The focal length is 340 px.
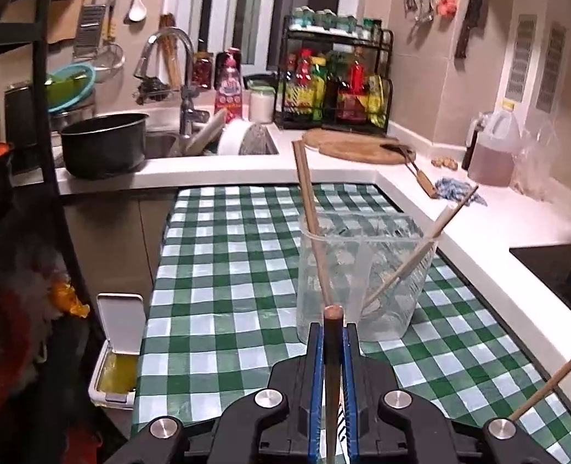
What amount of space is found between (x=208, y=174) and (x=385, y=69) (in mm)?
840

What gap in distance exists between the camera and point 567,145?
733 mm

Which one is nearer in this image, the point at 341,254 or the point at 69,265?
the point at 341,254

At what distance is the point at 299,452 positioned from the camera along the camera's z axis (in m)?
0.060

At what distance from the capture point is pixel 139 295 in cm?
86.0

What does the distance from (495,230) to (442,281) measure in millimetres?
185

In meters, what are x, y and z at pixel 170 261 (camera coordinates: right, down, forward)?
(-0.186, 0.046, 0.523)

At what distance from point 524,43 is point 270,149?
846mm

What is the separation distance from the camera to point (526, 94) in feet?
2.446

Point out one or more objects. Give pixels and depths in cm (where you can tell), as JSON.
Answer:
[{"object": "green checked cloth", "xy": [224, 287], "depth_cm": 47.6}, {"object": "dark wooden chopstick", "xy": [332, 385]}, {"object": "clear plastic container", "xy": [361, 270]}, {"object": "black pot", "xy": [106, 152], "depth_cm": 63.4}]

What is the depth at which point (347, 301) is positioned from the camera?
14.13 inches

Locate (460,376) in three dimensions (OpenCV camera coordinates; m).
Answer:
(0.205, 0.173, 0.336)

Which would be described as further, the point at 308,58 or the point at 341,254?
the point at 308,58

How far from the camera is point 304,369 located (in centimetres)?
8.9

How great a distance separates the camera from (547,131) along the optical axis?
2.148 ft

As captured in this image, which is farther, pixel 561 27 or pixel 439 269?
pixel 561 27

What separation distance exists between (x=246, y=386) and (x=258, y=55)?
1.260m

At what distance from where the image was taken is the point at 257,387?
0.329m
